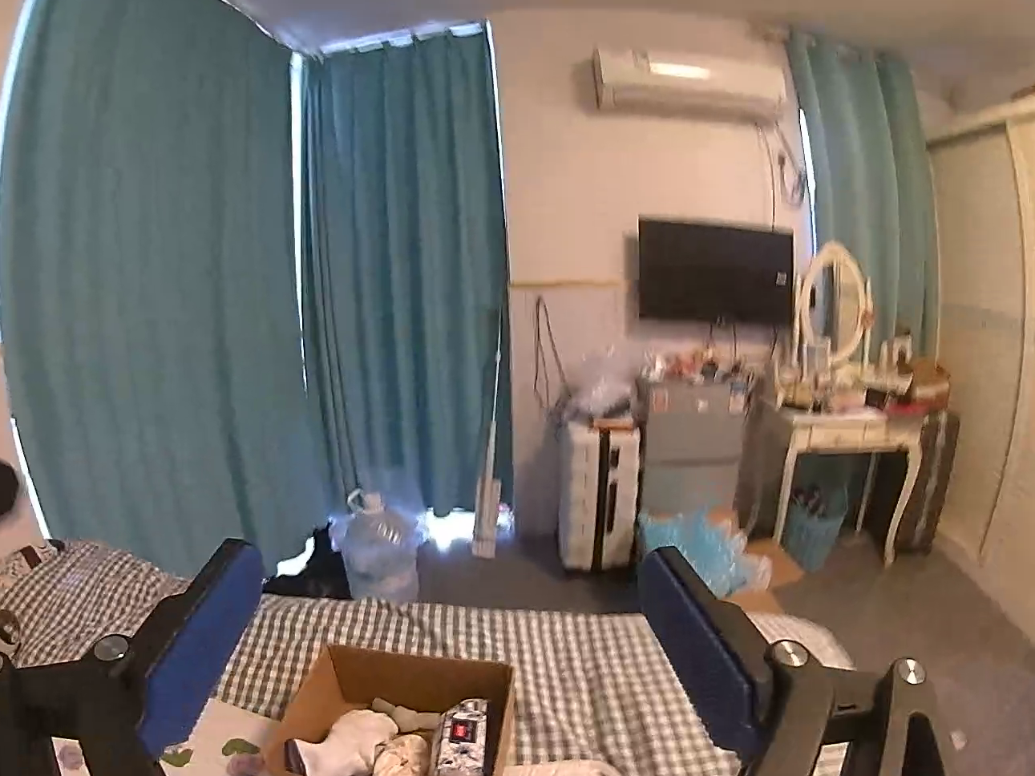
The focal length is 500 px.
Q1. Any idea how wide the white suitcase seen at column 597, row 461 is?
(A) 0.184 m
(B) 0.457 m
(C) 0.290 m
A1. (C)

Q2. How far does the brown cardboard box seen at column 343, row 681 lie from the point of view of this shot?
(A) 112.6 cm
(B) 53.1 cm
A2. (B)

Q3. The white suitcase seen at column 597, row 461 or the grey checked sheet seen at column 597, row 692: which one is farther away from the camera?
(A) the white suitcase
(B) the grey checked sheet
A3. (A)

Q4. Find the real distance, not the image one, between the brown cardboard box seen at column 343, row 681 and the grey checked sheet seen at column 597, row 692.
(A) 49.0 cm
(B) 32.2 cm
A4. (B)

